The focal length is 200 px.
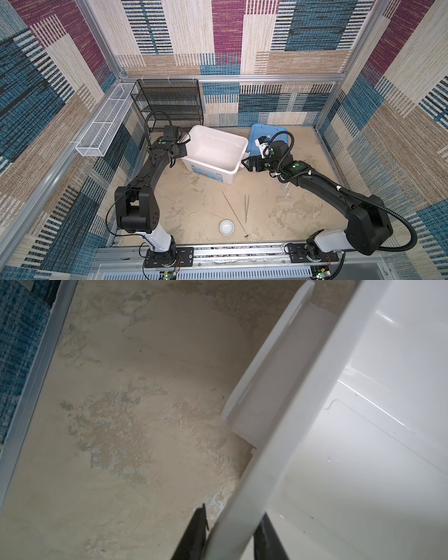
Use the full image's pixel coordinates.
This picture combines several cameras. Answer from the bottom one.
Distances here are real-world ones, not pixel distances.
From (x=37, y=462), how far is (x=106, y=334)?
0.568 feet

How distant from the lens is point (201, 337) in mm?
268

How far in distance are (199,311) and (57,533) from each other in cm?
31.3

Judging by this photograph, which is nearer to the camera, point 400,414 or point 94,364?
point 400,414

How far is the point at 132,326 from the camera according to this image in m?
0.270

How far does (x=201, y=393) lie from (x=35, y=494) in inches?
8.99

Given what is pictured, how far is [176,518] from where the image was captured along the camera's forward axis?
247 mm

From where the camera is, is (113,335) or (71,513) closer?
(71,513)

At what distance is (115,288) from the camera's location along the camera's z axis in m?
0.276

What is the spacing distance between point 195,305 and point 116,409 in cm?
17.0

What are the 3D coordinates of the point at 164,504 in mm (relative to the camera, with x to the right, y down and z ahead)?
(-72, 94, 248)

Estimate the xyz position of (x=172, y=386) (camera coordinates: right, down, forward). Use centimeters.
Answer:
(-6.8, -4.3, 26.2)

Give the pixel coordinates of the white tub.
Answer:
[302, 407]

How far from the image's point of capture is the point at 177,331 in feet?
0.882

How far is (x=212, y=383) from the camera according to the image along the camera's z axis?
262 millimetres

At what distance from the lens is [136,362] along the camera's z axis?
10.44 inches

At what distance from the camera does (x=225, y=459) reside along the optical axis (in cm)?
25.2

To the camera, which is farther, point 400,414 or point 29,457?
point 29,457
